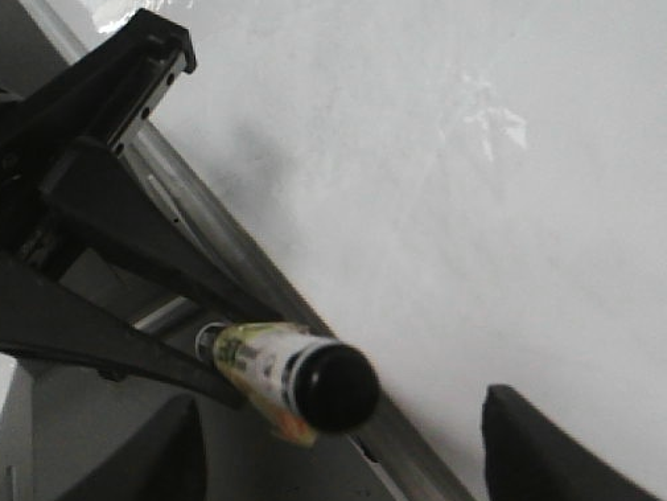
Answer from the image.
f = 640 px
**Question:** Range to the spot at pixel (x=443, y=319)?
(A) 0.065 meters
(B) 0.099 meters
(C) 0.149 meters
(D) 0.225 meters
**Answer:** D

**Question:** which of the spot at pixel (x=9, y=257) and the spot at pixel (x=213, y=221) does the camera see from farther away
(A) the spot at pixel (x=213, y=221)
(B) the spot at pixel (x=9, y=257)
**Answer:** A

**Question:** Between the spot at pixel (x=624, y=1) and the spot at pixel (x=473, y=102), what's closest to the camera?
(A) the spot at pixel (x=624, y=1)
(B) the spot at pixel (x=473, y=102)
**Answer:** A

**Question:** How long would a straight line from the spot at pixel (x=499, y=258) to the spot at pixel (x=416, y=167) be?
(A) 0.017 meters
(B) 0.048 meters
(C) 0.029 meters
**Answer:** B

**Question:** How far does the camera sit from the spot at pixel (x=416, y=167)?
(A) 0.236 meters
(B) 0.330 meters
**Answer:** A

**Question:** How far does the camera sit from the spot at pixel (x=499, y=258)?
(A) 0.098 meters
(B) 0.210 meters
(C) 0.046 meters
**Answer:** B

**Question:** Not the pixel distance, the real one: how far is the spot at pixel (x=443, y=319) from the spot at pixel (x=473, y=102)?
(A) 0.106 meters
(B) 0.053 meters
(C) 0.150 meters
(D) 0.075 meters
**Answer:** D

